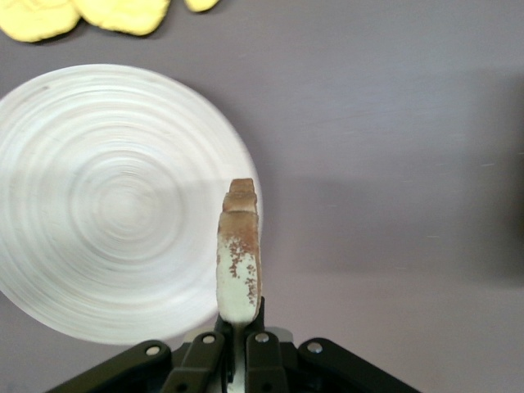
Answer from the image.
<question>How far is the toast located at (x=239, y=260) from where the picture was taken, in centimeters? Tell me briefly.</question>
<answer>The toast located at (x=239, y=260) lies at roughly 13.5 cm from the camera.</answer>
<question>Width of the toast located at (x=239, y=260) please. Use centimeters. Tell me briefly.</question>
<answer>A gripper closing on the toast located at (x=239, y=260) needs an opening of about 1.8 cm.</answer>
